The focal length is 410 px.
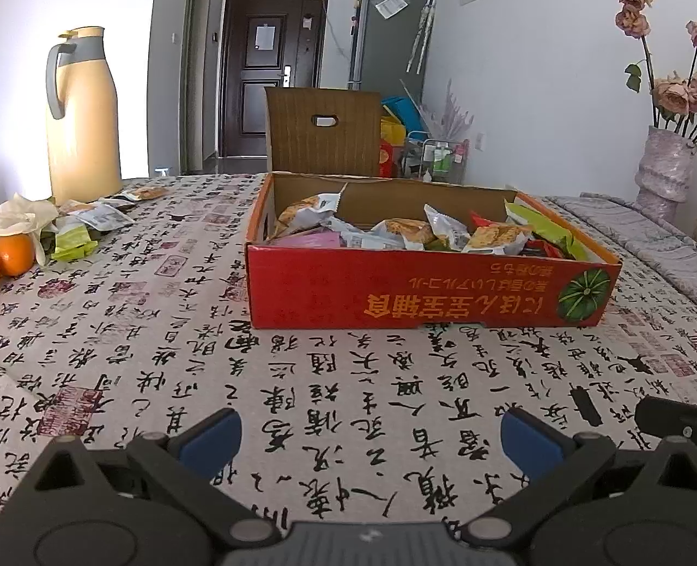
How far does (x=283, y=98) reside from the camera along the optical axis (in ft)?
3.781

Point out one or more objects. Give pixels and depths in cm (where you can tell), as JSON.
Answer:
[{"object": "tall yellow thermos", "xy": [83, 116], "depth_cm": 51.4}, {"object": "red box", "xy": [424, 296], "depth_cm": 30.0}, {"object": "dark door", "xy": [271, 67], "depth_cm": 417.6}, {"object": "snacks", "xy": [407, 233]}]

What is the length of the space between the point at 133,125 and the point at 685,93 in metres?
2.867

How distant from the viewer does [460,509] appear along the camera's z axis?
0.572ft

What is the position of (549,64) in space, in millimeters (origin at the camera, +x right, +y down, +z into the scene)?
(751, -860, 1264)

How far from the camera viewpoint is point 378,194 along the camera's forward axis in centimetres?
48.7

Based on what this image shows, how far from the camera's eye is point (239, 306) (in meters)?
0.328

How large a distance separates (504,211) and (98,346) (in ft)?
1.605

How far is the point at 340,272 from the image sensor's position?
0.282 m

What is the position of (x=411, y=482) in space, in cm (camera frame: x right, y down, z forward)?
(3.1, 10.2, 19.0)

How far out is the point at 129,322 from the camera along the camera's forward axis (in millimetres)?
296

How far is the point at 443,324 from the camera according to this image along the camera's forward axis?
0.327 metres

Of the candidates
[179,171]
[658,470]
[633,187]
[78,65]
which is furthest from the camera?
[179,171]

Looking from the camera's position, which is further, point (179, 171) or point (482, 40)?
point (179, 171)

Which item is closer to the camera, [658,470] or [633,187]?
[658,470]

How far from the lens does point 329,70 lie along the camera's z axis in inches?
166.93

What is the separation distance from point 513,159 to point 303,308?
1.604m

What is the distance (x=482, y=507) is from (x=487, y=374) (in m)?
0.113
